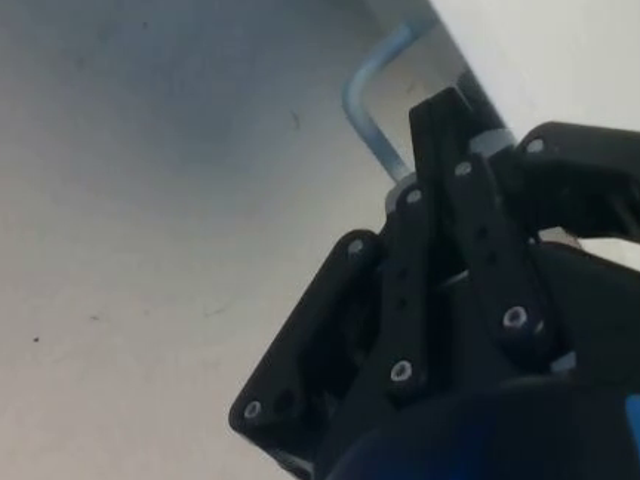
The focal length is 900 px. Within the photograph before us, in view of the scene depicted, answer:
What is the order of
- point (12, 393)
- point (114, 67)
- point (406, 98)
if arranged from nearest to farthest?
1. point (114, 67)
2. point (12, 393)
3. point (406, 98)

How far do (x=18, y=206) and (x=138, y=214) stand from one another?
0.217 feet

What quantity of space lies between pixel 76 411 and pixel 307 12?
279 millimetres

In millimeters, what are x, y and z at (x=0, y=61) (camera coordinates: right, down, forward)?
(-162, -91, 467)

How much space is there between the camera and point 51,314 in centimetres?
52.8

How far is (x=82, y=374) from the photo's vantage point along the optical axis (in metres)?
0.55

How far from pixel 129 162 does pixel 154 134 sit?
0.84 inches

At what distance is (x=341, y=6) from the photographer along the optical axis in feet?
1.75

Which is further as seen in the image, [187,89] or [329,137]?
[329,137]

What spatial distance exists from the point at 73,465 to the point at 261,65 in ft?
0.91

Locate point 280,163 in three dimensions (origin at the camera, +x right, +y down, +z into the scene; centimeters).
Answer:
(-2.4, -4.7, 55.5)

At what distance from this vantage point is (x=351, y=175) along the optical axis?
1.899 feet

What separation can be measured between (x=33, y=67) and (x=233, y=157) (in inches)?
4.86

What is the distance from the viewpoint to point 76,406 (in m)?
0.56

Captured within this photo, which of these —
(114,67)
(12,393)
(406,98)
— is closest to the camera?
(114,67)

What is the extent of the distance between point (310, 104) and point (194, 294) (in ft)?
0.45

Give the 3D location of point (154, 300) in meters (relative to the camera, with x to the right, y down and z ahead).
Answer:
(-0.101, 0.037, 0.552)

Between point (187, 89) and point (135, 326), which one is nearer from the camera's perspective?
point (187, 89)

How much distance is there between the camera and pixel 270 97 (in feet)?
1.76

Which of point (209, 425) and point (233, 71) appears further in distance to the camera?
point (209, 425)

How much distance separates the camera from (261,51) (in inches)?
20.60

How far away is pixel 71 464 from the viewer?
1.868 ft

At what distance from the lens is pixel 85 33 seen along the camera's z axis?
0.48 metres
